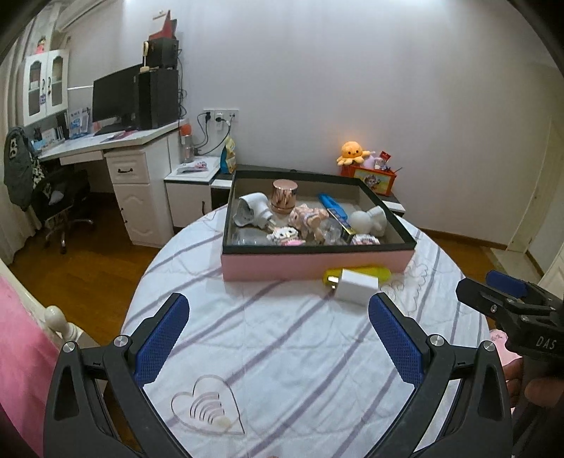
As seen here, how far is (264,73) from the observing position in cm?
108.1

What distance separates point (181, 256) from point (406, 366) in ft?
0.979

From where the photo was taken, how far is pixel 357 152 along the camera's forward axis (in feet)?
3.889

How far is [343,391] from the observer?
164mm

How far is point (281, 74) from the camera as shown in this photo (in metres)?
1.081

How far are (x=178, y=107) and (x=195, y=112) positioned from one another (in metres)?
0.133

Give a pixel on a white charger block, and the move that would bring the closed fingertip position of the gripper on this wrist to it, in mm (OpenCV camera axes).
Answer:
(356, 287), offset (98, 34, 117)

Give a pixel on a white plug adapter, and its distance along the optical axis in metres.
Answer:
(252, 211), 0.345 metres

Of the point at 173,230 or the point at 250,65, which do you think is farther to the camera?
the point at 173,230

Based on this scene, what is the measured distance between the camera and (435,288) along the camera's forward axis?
278mm

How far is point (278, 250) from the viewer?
0.825 feet

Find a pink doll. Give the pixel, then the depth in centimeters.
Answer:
[308, 217], 31.3 centimeters

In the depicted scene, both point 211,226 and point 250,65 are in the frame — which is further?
point 250,65

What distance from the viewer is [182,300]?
0.100 metres

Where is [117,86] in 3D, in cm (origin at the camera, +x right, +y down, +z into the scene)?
(-110.0, -100.1, 93.5)

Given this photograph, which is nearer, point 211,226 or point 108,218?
point 211,226

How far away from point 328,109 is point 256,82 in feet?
1.585

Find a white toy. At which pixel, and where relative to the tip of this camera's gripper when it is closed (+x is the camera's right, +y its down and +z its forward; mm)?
[368,220], offset (158, -53, 217)

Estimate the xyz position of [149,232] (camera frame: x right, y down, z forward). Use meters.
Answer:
(-0.794, 0.005, 1.195)

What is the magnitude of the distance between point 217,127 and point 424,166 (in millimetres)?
1548

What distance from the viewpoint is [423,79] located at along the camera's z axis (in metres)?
0.948

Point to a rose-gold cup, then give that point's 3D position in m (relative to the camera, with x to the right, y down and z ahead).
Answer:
(284,196), at (0.014, -0.064, 0.386)

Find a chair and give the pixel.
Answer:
(60, 204)
